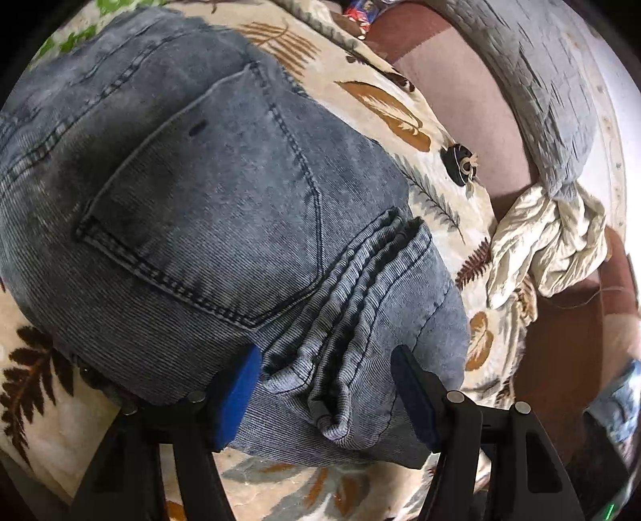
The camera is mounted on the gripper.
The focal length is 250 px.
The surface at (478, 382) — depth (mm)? Approximately 358 mm.
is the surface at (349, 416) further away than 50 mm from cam Yes.
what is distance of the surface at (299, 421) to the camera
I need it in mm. Looks like 129 mm.
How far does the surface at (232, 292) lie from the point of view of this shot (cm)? Roughly 11.3 cm.
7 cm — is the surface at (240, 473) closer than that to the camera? No.
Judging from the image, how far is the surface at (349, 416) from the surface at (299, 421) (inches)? They're about 1.2 in apart.
